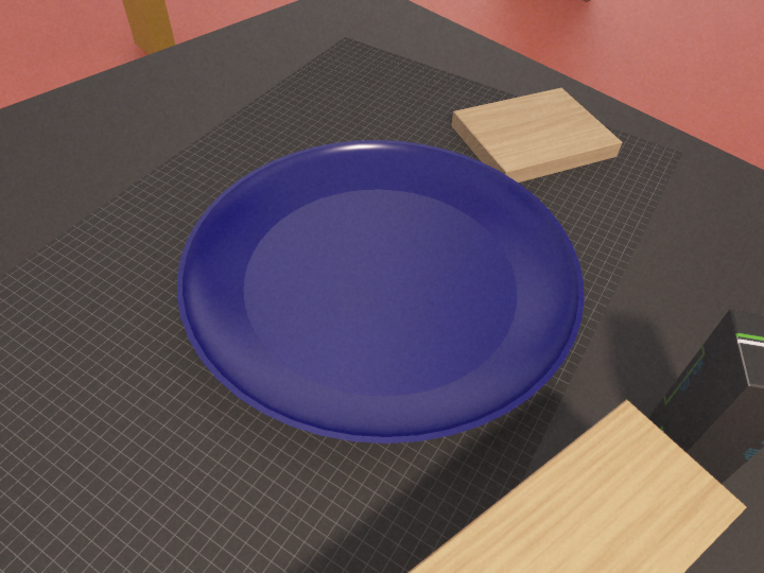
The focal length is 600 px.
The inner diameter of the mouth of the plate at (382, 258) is 0.266 meters.
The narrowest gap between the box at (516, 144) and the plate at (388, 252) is 0.017 meters.
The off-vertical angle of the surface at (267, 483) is 90°.
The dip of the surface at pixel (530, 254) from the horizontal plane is 22°.
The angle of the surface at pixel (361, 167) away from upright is 66°.
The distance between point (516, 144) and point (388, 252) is 0.165 meters.
